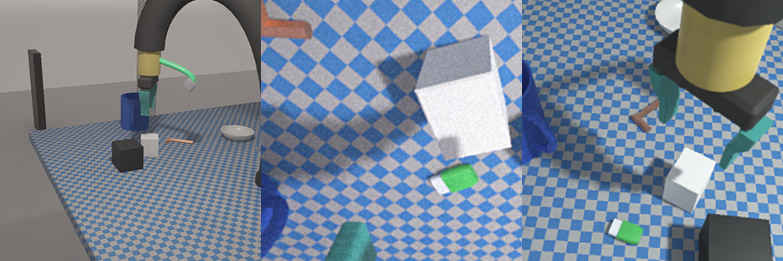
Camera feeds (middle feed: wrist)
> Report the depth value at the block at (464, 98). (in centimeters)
15
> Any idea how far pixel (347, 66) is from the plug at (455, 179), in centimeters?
11
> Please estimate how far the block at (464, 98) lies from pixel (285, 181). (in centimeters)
19
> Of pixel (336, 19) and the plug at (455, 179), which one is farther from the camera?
plug at (455, 179)
